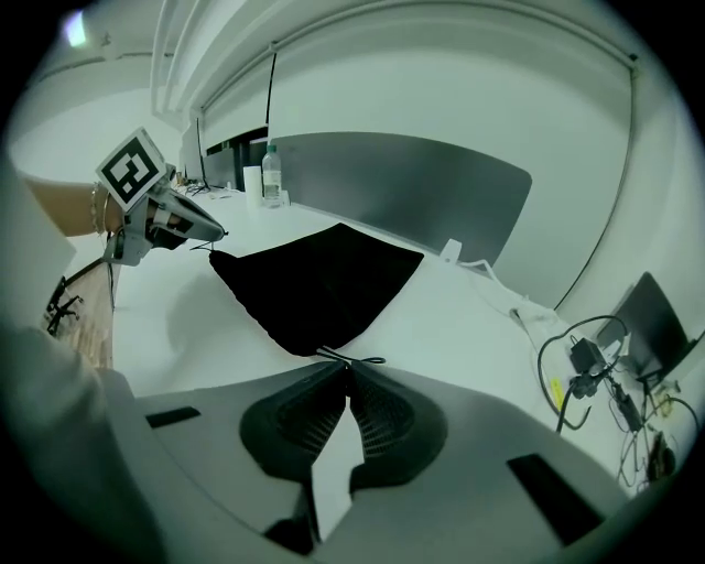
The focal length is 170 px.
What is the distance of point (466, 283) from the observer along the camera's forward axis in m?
0.314

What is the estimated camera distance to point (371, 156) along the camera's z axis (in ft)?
1.169

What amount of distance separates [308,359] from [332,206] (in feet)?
1.513

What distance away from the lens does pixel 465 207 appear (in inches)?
11.93

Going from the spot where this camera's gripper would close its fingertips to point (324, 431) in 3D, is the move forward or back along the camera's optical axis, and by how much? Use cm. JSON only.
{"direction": "back", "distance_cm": 2.6}

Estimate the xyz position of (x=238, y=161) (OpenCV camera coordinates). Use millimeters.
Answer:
(-645, -678, 711)

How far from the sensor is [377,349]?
0.611ft

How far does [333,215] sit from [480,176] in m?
0.412

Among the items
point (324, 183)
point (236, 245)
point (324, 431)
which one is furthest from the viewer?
point (324, 183)

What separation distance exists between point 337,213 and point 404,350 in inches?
17.52

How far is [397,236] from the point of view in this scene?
1.408 ft

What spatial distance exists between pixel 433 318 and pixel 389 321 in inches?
2.78

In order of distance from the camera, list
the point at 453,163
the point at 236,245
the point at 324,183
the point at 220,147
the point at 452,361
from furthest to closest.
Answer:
the point at 220,147, the point at 324,183, the point at 236,245, the point at 453,163, the point at 452,361

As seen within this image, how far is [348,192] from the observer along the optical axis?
17.38 inches

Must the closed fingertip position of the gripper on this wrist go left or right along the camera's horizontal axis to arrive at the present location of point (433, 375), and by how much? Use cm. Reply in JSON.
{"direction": "right", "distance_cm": 9.8}

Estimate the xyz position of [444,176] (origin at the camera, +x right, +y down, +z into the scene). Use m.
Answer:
(0.195, -0.223, 0.296)

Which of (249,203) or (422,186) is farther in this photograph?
(249,203)

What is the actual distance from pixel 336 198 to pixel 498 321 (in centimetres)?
50.4

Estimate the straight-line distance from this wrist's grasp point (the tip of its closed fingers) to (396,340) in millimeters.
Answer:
111

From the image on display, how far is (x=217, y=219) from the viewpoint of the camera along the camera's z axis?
44.5 cm

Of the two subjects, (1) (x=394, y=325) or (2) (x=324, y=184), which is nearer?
(1) (x=394, y=325)

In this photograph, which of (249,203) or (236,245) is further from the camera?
(249,203)

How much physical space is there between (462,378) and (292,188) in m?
0.697

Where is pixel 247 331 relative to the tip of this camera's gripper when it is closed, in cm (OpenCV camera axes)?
(-12.2, 0.8, 7.3)

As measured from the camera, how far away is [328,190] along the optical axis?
47.3cm

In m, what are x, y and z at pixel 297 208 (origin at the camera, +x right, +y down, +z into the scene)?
(-0.200, -0.265, 0.565)

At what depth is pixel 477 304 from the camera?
266 millimetres
